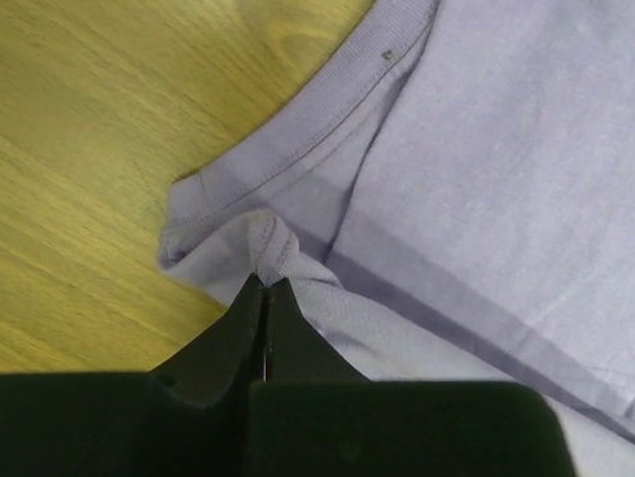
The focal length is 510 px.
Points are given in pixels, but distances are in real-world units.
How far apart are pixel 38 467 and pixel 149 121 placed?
16.2cm

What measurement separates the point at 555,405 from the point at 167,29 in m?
0.23

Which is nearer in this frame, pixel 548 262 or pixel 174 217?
pixel 174 217

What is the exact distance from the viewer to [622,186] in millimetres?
203

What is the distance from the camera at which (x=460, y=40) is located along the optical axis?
0.573ft

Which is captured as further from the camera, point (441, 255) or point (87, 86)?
point (441, 255)

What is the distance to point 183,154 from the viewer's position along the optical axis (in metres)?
0.18

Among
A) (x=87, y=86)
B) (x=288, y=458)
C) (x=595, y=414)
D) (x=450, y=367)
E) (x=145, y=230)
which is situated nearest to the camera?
(x=288, y=458)

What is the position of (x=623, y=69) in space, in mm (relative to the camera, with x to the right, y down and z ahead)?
(111, -61, 186)

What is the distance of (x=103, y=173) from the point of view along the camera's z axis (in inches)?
7.10

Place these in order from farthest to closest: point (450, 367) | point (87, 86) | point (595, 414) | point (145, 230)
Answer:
point (595, 414) > point (450, 367) > point (145, 230) > point (87, 86)

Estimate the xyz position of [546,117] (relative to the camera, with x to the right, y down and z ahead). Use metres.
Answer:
(0.084, -0.045, 0.190)

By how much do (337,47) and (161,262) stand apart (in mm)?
103

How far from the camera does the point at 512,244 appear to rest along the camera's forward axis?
0.21 meters

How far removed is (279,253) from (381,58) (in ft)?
0.25

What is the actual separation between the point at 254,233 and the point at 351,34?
0.08m

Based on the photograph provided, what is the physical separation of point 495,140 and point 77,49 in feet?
0.50

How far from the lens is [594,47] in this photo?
0.598ft

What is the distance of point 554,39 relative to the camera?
0.590 feet

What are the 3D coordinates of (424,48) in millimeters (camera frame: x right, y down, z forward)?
(37, -66, 175)

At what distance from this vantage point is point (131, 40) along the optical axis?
0.17 metres

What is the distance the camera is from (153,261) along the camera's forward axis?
0.20 m

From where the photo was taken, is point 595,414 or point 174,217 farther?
point 595,414
